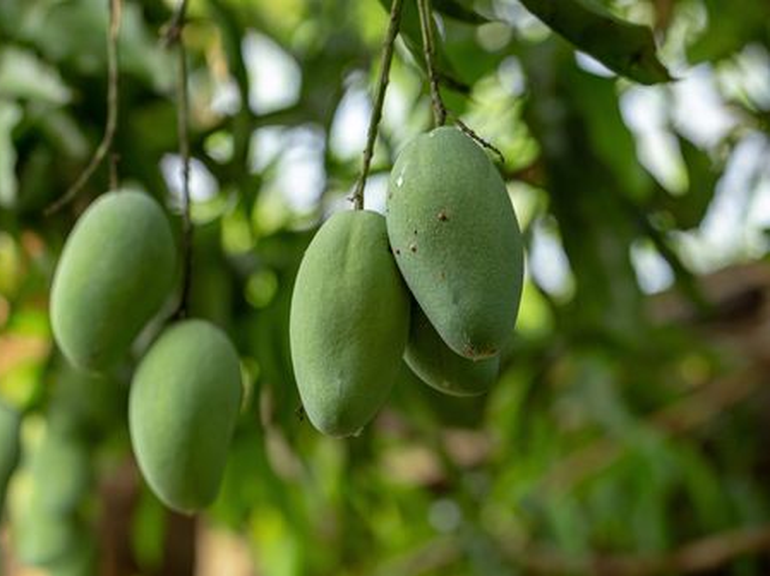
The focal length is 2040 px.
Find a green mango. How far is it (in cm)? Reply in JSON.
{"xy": [457, 240], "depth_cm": 106.0}
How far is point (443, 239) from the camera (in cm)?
106.1
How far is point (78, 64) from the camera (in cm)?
176.4
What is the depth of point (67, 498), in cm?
171.5
